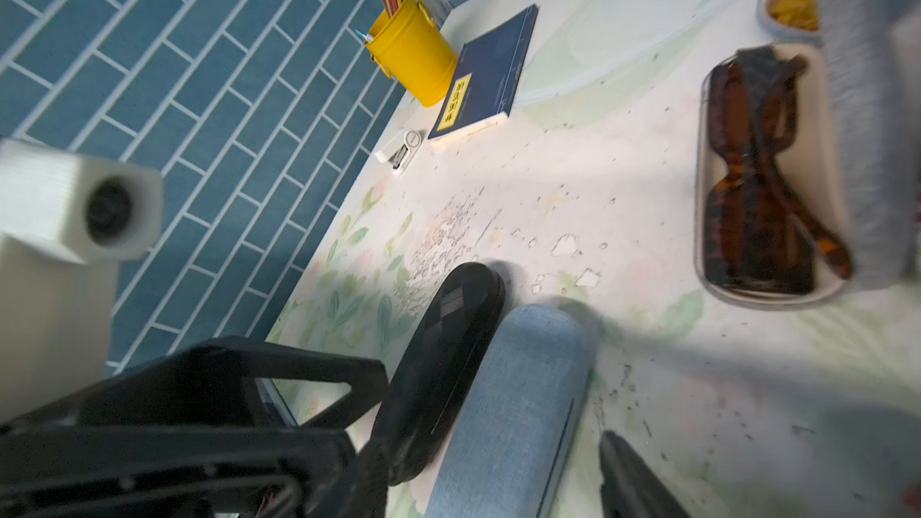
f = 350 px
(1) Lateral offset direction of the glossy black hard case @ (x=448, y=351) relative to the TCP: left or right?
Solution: The answer is left.
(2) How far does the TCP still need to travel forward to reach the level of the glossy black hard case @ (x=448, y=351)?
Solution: Looks like 13.0 centimetres.
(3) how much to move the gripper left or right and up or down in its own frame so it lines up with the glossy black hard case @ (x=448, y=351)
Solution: It's 3.2 centimetres to the left and 8.1 centimetres down.
